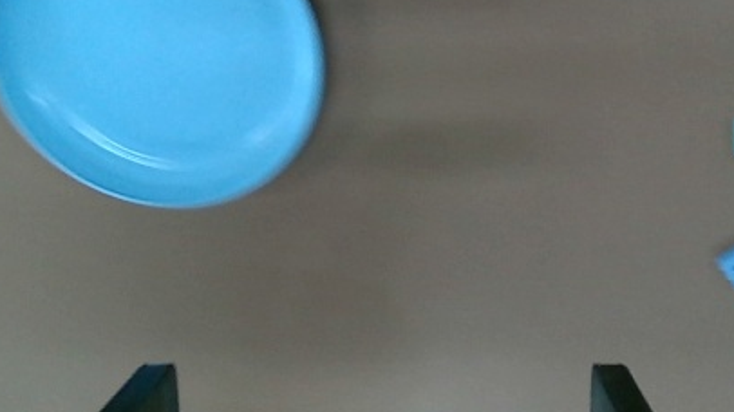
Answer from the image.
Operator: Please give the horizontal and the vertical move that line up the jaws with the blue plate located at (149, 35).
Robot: Move the gripper 16.2 cm to the left and 8.7 cm up.
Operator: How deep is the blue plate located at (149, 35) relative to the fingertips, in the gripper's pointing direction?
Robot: It's 27.2 cm.
